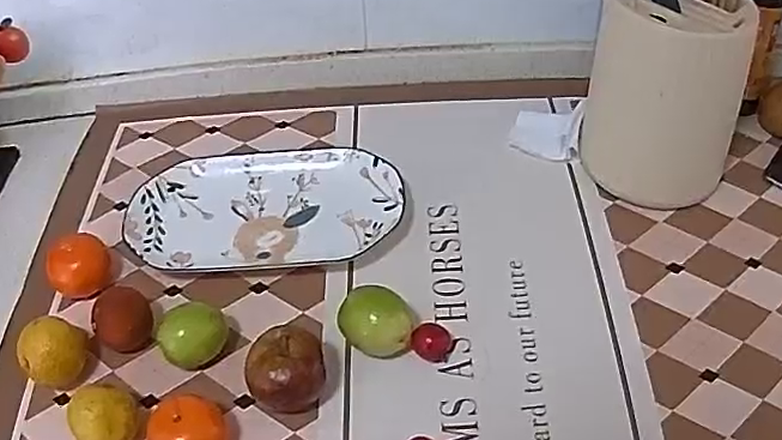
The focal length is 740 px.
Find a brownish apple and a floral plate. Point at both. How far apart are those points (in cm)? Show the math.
Brownish apple: pixel (285, 375), depth ~ 54.7 cm
Floral plate: pixel (253, 208), depth ~ 73.0 cm
Gap in the image plane ~ 14.7 cm
Depth gap = 73.0 - 54.7 = 18.3 cm
Distance = sqrt(gap in the image plane**2 + depth gap**2) = sqrt(14.7**2 + 18.3**2) = 23.5 cm
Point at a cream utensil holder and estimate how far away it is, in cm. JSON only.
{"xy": [665, 77], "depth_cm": 61.0}
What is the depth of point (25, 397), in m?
0.589
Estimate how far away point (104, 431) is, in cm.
52.7
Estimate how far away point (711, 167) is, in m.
0.683
